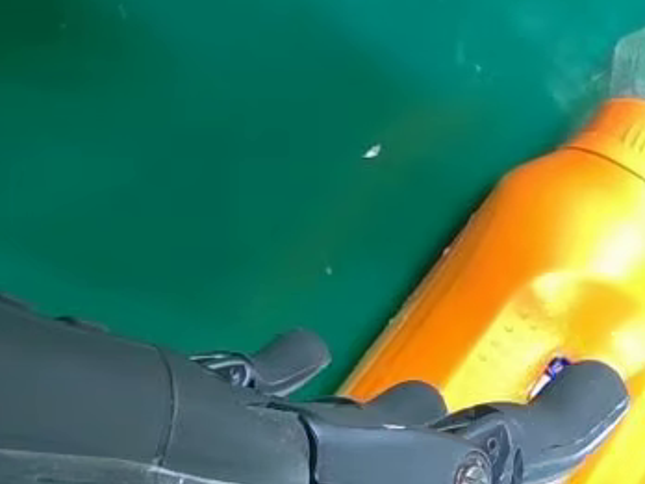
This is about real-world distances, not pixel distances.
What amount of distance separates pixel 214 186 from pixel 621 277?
0.115m

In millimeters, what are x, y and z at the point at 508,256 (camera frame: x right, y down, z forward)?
(54, 4, 225)

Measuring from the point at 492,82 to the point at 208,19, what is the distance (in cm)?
9.8

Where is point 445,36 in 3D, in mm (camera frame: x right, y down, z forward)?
(37, -61, 231)

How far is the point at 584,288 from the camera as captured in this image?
0.218 metres

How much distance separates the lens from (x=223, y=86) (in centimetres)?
20.1

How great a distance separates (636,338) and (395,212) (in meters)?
0.081

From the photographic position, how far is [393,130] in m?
0.234

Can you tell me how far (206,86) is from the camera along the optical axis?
19.8 centimetres

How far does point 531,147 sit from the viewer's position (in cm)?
26.9

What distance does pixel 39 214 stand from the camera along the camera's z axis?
0.622ft

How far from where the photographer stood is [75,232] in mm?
196

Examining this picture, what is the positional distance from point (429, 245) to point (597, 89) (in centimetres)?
8.6

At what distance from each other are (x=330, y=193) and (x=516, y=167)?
7.5 cm

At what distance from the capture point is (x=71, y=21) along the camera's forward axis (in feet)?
0.579

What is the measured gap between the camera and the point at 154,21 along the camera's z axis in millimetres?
186

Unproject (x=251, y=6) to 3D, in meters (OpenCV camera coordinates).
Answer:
(-0.017, -0.058, 0.196)
